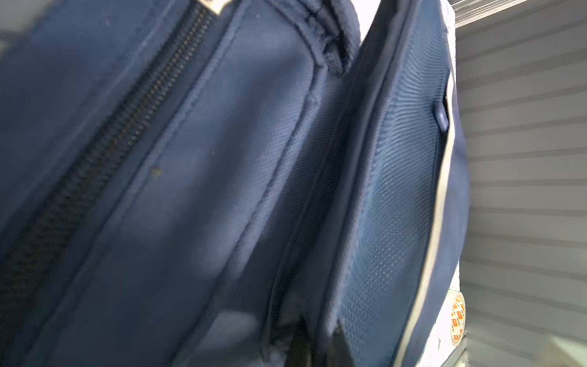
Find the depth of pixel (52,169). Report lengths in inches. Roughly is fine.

~3 inches.

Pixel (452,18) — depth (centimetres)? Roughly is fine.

~58 centimetres.

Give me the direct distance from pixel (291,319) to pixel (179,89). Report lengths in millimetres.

~87 millimetres.

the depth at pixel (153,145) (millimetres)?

~75 millimetres.

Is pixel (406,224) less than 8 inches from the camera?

Yes.

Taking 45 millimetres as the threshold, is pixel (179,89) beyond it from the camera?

Yes.

